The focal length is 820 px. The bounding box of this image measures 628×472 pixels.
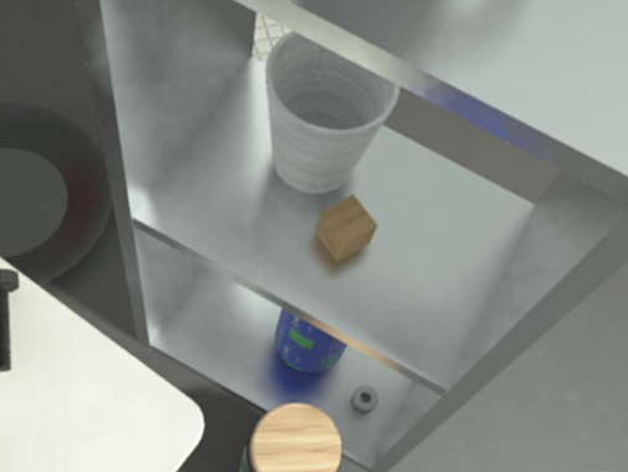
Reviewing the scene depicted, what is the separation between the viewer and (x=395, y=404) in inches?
31.01

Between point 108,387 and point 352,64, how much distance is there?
25.6cm

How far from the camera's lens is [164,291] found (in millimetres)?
733

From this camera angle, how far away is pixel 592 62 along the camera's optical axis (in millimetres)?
312

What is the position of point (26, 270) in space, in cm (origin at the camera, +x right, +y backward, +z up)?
(-27.8, -80.0, -3.3)

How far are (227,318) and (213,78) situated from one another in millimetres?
307

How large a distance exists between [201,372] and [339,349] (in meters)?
0.137

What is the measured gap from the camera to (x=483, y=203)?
58.9 cm

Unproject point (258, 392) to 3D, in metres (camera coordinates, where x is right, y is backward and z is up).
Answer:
(-0.052, -0.776, -0.148)

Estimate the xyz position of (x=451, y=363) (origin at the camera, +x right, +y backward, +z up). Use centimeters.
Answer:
(9.0, -53.2, -8.3)

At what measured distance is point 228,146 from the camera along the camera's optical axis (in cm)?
58.3

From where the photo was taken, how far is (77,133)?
867 mm

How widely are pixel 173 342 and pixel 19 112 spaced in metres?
0.303

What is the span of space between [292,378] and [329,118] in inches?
11.72

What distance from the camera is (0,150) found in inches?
34.01

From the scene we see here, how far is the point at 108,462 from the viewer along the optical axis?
445 millimetres

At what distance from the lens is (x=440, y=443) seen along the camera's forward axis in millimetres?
791
